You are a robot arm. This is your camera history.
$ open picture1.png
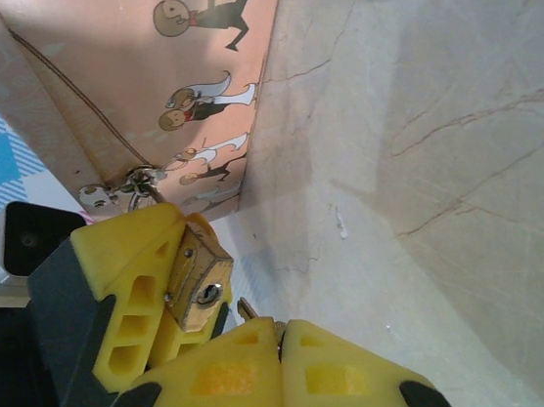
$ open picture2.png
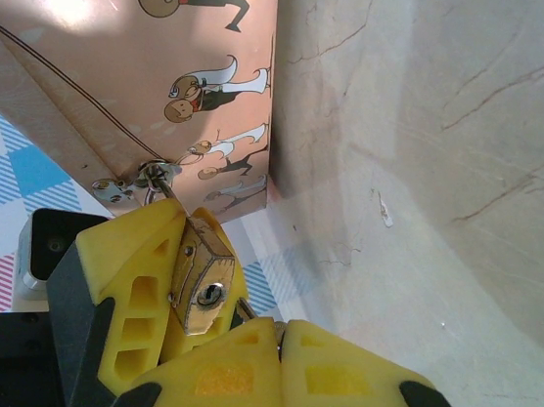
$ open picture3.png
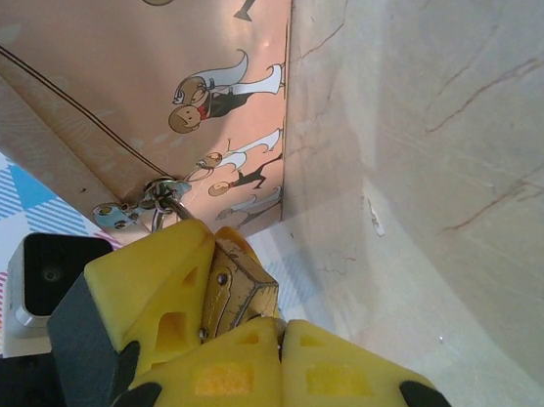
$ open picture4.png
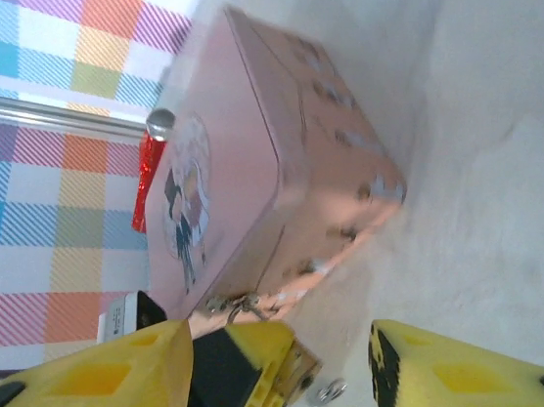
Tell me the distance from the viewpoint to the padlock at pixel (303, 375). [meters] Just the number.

0.216

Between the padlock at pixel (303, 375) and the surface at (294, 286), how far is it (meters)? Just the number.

0.073

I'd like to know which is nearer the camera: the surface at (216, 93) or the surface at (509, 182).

surface at (509, 182)

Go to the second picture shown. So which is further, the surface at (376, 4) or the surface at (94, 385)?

surface at (94, 385)

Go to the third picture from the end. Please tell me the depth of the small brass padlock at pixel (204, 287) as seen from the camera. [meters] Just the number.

0.117

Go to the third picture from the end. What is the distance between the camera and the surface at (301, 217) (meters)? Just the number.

0.224

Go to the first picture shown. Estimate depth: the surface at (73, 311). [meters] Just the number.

0.125

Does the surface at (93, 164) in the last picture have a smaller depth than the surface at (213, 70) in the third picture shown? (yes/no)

No.

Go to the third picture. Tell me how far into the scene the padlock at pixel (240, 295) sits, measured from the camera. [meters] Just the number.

0.101

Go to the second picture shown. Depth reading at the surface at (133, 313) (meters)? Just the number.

0.121

